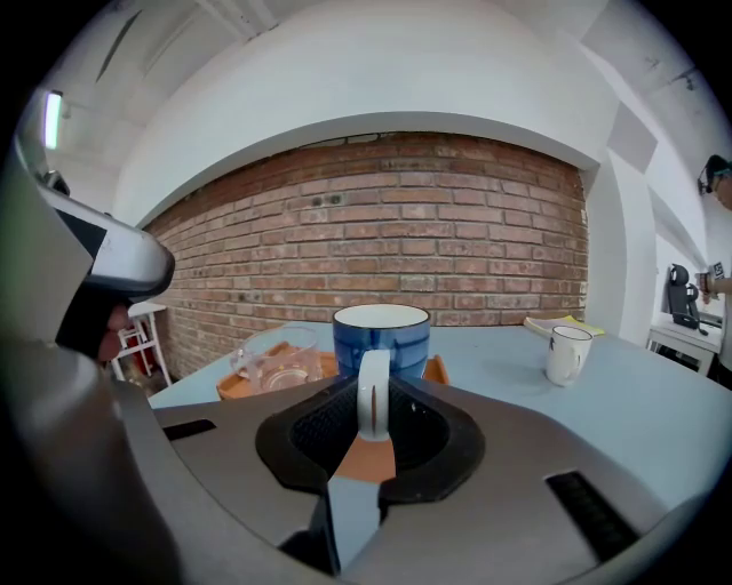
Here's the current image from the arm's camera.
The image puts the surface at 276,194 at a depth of 578mm.
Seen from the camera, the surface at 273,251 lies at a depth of 608mm.
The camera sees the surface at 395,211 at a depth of 532mm.
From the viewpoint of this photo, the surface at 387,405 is 91mm away.
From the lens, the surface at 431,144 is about 480mm away.
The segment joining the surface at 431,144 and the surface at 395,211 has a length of 292mm.
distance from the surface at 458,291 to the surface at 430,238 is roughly 198mm
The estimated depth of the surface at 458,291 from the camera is 537mm.
